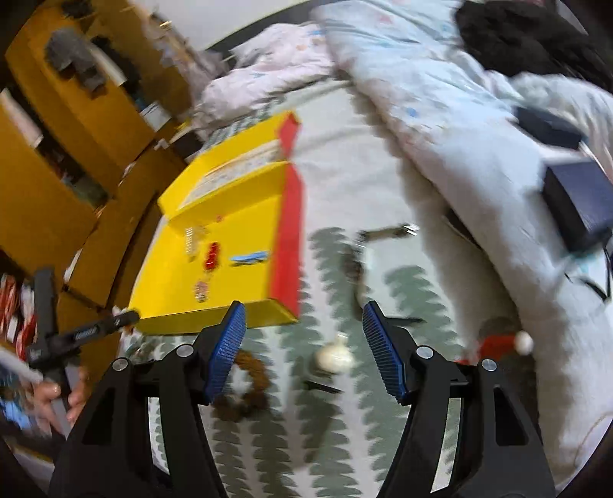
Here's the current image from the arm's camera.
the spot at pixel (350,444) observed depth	6.2 inches.
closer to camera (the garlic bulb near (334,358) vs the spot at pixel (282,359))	The garlic bulb near (334,358).
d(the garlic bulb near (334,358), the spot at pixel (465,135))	11.3 inches.
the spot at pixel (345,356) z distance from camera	7.4 inches.
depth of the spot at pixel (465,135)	8.4 inches.
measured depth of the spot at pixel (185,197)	21.3 inches.
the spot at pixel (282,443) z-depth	7.1 inches.
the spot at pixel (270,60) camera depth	31.6 inches.
